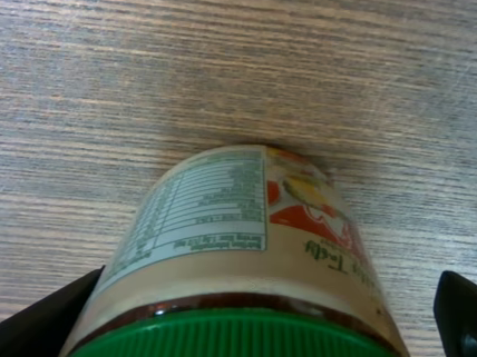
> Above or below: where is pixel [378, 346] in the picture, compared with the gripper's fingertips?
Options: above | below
below
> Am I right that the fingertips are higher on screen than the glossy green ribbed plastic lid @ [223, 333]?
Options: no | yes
yes
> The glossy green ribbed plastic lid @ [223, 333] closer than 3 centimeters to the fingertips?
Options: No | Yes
No
